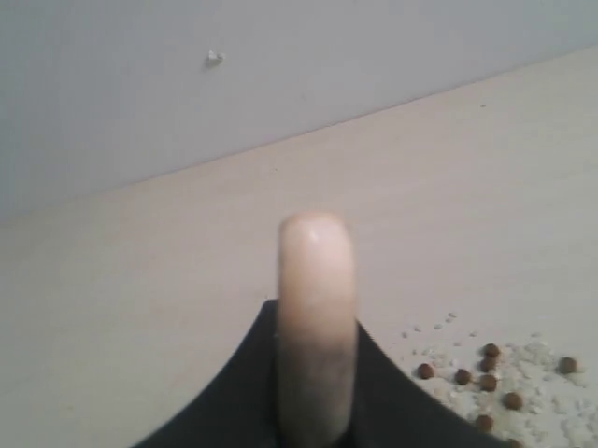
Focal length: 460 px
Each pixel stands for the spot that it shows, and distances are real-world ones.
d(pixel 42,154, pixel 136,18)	11.0 inches.
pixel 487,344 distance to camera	10.0 inches.
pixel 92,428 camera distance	12.5 inches.
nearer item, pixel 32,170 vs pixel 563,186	Pixel 563,186.
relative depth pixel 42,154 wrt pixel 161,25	5.9 inches.
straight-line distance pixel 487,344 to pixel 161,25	18.7 inches.
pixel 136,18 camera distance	21.0 inches.
